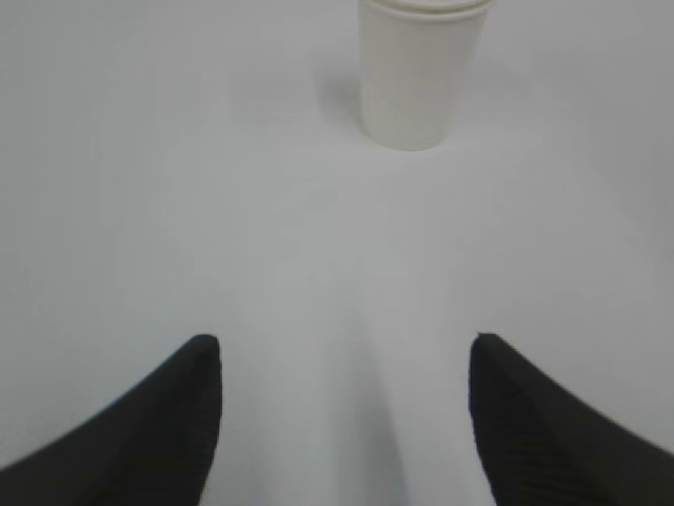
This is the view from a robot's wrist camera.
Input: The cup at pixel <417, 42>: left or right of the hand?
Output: Going by the photo, right.
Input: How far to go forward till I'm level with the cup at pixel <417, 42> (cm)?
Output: 16 centimeters ahead.
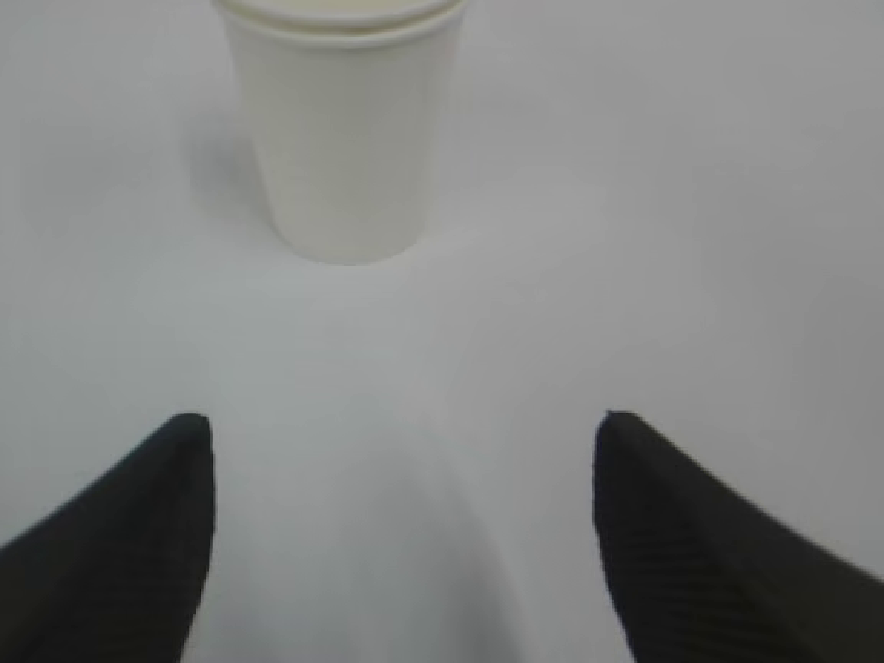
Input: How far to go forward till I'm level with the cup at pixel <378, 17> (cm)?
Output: 8 centimeters ahead.
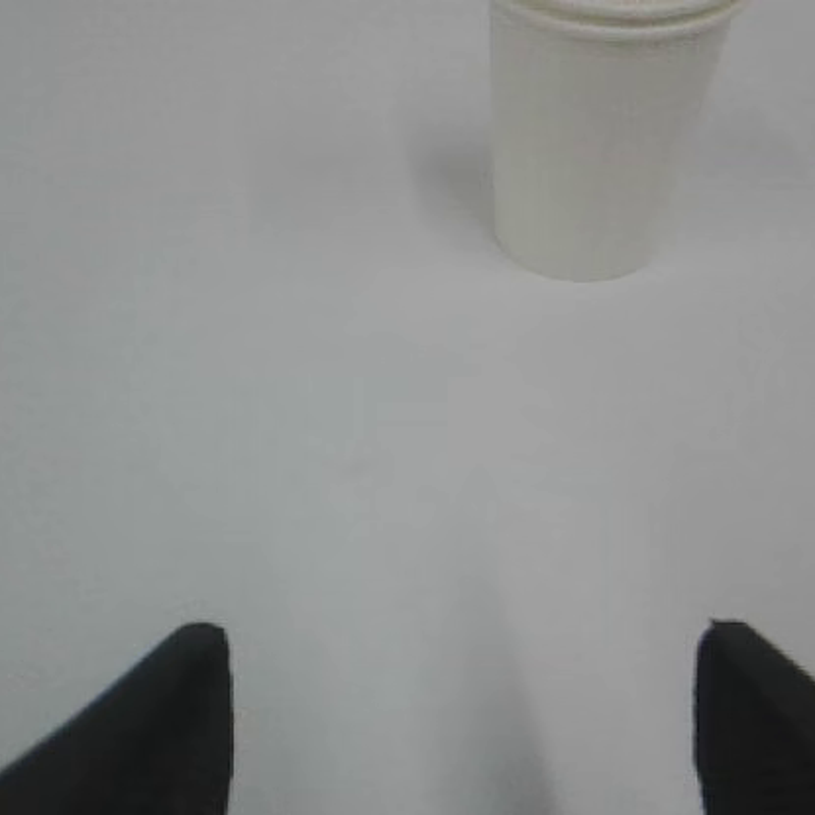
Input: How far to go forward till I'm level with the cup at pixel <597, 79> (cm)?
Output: 16 centimeters ahead.
